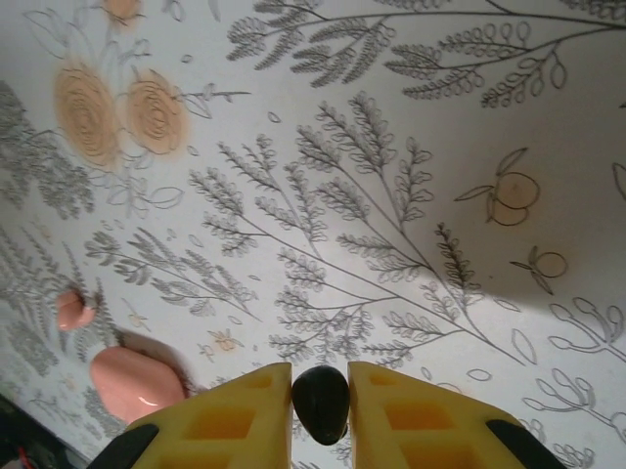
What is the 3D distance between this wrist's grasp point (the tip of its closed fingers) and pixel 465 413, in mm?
38

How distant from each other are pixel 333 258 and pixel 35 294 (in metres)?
0.236

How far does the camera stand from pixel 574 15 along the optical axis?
0.073 meters

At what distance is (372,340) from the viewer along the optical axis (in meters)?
0.129

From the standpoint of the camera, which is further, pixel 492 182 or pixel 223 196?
pixel 223 196

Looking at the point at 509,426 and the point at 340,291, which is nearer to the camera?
the point at 509,426

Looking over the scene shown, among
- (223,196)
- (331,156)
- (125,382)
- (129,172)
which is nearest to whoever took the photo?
(331,156)

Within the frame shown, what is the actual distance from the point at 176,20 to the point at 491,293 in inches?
4.85

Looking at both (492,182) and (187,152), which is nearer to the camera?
(492,182)

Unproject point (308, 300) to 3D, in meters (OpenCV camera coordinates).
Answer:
(-0.003, 0.023, 0.135)

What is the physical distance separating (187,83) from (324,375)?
0.328ft

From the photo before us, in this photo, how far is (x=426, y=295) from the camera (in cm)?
11.2

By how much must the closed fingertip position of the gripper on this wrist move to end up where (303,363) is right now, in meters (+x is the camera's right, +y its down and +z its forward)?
(-0.006, 0.015, 0.056)

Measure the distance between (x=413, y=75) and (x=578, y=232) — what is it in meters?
0.053

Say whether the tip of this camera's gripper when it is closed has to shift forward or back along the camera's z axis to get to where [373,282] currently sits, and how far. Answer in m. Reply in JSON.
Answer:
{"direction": "forward", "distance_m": 0.026}

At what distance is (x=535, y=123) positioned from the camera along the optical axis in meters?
0.083

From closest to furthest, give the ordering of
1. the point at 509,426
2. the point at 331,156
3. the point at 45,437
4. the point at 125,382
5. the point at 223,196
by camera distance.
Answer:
the point at 509,426 < the point at 331,156 < the point at 223,196 < the point at 125,382 < the point at 45,437

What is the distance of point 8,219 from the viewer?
22.9 centimetres

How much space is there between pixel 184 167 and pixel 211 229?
25 millimetres

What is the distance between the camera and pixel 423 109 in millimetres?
93

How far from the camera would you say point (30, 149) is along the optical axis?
18.6cm

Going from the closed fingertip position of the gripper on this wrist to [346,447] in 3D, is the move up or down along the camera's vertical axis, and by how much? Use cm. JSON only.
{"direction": "down", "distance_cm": 5.3}

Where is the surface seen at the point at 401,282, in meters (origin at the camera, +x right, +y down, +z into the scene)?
(0.026, 0.015, 0.114)

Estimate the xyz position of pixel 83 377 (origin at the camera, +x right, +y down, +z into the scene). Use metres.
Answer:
(-0.166, 0.102, 0.270)

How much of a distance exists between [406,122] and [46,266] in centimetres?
23.3

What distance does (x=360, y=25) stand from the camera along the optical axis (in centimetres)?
9.2

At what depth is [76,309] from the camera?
216mm
